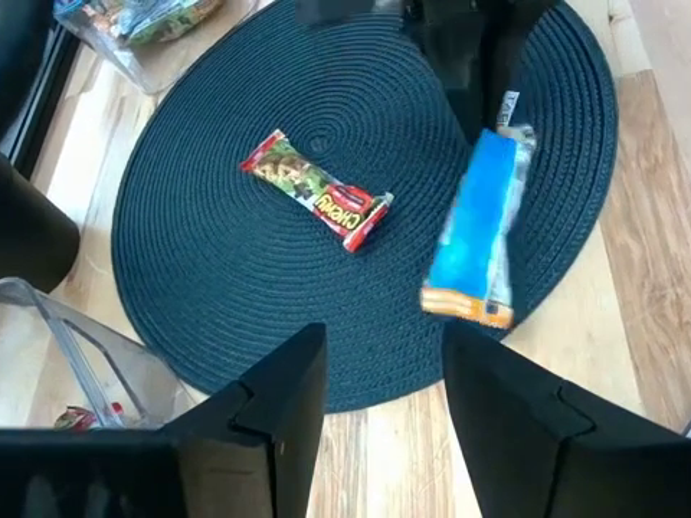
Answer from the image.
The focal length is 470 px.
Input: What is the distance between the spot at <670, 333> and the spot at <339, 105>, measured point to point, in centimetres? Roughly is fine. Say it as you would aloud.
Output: Twenty-six centimetres
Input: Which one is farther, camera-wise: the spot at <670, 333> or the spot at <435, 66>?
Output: The spot at <435, 66>
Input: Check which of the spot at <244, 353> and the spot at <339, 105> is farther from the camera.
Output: The spot at <339, 105>
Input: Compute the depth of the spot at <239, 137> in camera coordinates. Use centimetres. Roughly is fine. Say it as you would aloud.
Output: Thirty-eight centimetres
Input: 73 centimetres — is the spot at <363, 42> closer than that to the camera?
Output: Yes
